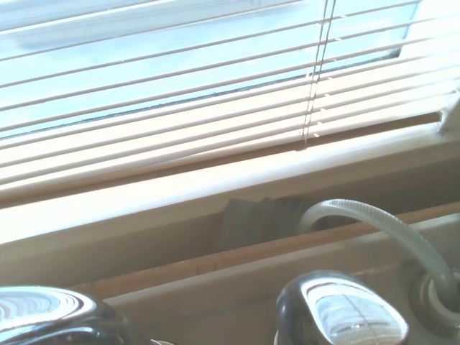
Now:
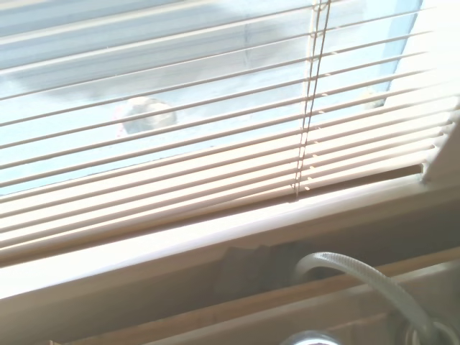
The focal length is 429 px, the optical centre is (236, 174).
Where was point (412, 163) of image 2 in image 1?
[430, 110]
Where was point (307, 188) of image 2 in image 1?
[317, 135]
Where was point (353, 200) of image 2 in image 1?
[365, 150]
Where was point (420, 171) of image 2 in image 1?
[439, 119]
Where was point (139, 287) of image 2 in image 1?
[136, 238]
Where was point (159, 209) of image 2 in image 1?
[156, 153]
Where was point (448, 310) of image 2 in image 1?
out of view
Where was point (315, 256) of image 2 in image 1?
[323, 204]
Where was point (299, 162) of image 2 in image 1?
[309, 104]
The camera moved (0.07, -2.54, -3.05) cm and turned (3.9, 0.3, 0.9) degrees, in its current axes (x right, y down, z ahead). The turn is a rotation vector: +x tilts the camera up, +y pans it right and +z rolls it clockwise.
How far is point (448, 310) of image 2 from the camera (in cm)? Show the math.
Match in image 1: out of view, so can't triangulate
Depth by eye ≈ 34.4 cm
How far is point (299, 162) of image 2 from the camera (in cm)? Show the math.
Match in image 1: (309, 104)
Lens distortion: small
Corrected for the turn = (309, 104) rotated by (-3.9, -0.3, -0.9) degrees = (305, 133)
Parallax in y = 133 - 162 = -29 px
Pixels from centre = 133 - 174 = -41 px
Depth = (focal length × move down - pixels from centre × move ahead) / parallax = (429 × (-2.54) - (-41) × (-3.05)) / (-29) = (-1089.66 - 125.05) / (-29) = -1214.71 / (-29) = 41.9 cm
